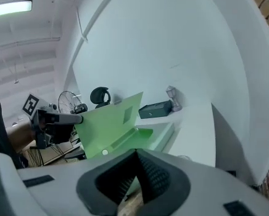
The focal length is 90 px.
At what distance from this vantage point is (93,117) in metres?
0.29

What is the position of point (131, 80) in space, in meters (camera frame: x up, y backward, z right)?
(0.261, -0.872, -0.028)

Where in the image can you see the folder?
(113, 122)

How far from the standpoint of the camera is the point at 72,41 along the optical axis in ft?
4.62

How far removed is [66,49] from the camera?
1699mm

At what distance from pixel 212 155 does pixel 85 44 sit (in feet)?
5.99

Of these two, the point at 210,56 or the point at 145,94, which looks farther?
the point at 145,94

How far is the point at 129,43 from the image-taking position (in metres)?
0.73

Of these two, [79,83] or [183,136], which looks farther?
[79,83]

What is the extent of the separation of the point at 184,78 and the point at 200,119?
1.025 feet

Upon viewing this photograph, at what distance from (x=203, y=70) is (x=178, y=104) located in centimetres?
29.1

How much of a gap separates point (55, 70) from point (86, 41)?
309.6 centimetres

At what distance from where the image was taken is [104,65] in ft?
3.47

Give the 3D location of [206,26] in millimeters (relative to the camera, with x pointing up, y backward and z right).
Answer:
(477, -343, 428)

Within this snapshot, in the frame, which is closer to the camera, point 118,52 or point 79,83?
point 118,52

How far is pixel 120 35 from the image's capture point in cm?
76.1

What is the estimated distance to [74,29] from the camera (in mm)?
1233

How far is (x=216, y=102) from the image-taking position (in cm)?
47.5
